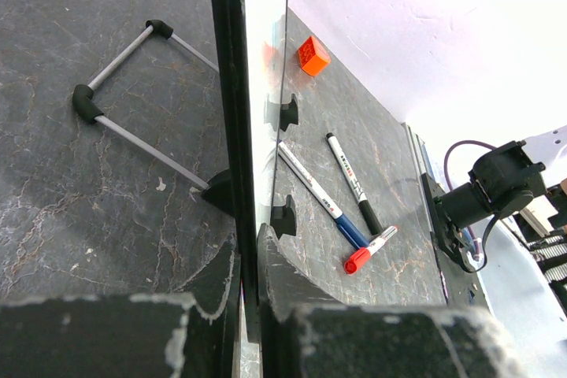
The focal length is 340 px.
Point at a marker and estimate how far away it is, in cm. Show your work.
Location: (376, 227)
Endpoints: (327, 133), (378, 233)
Apparent span = √((378 − 327)² + (233 − 133)²) = 112 px
True span ≈ 13.7 cm
Depth = focal length × true span ÷ apparent span = 340 × 13.7 ÷ 112 = 41.6 cm
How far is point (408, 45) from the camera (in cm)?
70.3
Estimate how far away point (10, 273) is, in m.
0.140
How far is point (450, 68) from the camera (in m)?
0.716
